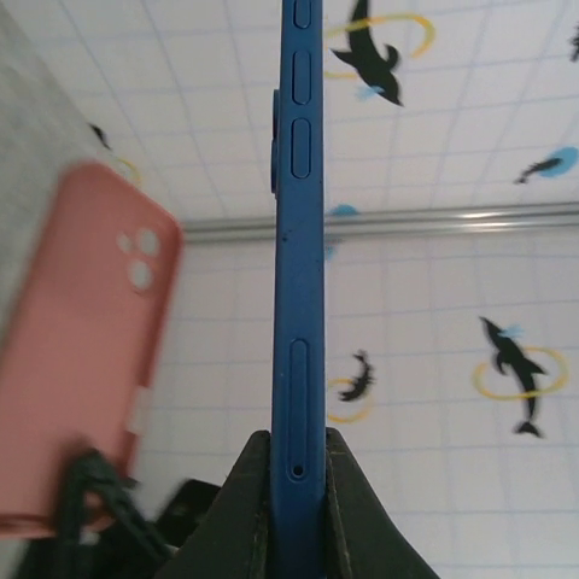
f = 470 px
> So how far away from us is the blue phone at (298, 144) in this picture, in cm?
That's 8.3 cm.
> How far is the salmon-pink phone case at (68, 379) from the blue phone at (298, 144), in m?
Just about 0.154 m.
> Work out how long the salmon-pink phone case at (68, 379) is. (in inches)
Estimated 5.8 in.
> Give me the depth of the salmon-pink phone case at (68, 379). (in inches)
It's roughly 7.5 in from the lens.
